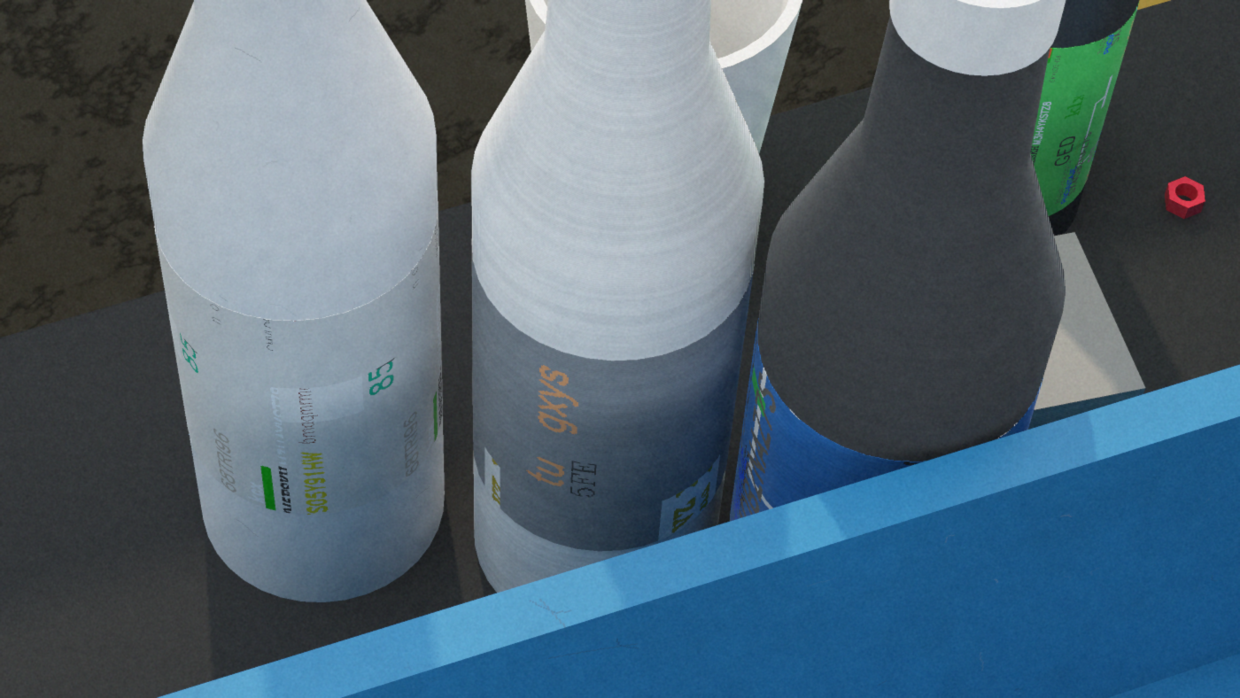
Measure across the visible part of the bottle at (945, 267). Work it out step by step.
Real size ≈ 5.9 cm
Edge pixels: (770, 242), (1065, 285)
Size in pixels = sqrt((1065 - 770)^2 + (285 - 242)^2) = 298 px
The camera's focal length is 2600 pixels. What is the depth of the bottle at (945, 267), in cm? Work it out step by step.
Distance = focal length * real size / size in pixels = 2600 * 5.9 / 298 = 51.5 cm
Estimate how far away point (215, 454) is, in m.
0.59
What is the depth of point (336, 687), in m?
0.48
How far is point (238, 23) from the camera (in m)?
0.49
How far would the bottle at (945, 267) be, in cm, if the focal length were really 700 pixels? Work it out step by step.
Distance = focal length * real size / size in pixels = 700 * 5.9 / 298 = 13.9 cm
